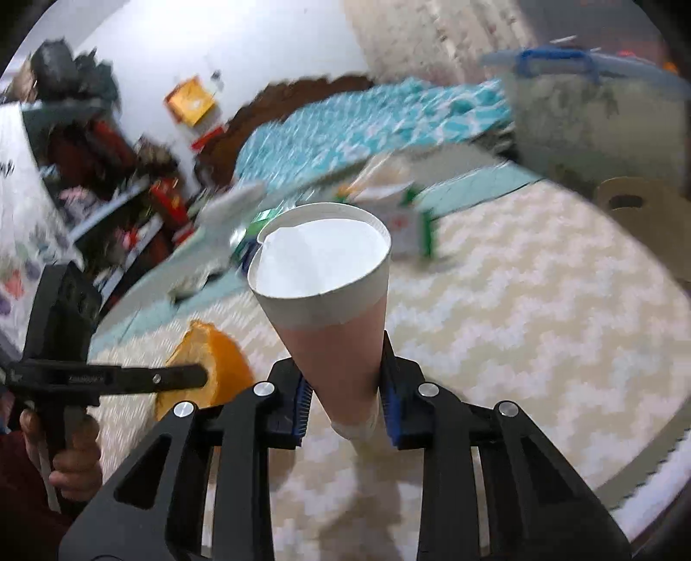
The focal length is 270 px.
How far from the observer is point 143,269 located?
1.438m

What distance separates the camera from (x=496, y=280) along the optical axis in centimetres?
17.6

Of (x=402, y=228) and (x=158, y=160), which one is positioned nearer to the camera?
(x=402, y=228)

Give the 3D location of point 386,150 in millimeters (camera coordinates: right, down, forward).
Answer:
(96, -300, 572)

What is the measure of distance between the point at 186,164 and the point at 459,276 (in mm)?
2573

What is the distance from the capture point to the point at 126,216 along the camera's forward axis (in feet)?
4.804

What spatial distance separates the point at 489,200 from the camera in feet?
0.849

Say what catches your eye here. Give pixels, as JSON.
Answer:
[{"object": "lidded plastic box", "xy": [596, 108]}, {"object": "peel", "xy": [212, 358]}, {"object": "cardboard roll", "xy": [639, 207]}]

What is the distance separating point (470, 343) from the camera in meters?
0.149

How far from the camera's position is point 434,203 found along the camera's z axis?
30.0cm

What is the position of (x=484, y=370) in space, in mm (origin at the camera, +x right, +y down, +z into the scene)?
(79, 53, 132)

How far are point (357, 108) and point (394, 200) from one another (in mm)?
1955

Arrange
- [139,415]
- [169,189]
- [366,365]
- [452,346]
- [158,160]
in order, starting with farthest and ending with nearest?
1. [169,189]
2. [158,160]
3. [139,415]
4. [452,346]
5. [366,365]

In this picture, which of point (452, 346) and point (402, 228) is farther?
point (402, 228)

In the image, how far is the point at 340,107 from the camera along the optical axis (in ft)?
5.802

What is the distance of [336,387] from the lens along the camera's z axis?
0.278 ft

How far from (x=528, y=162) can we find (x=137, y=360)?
2.699ft

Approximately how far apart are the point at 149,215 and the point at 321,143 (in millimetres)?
1594
